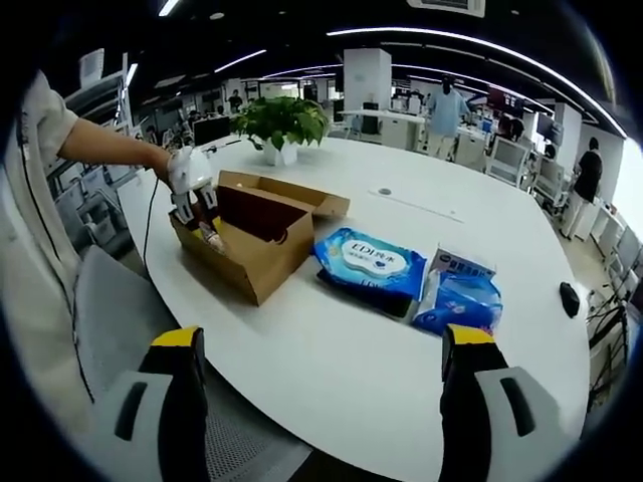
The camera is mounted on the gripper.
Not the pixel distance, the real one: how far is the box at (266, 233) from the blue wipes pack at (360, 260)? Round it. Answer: 22 cm
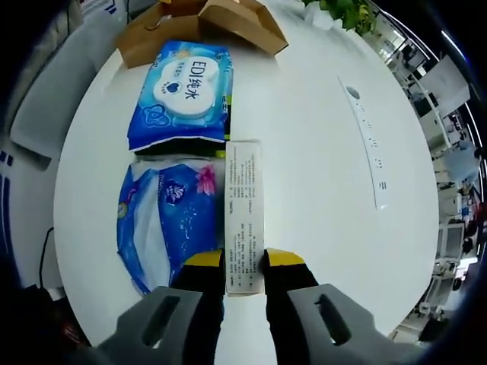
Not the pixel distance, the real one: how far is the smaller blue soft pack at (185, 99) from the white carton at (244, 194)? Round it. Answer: 12 cm
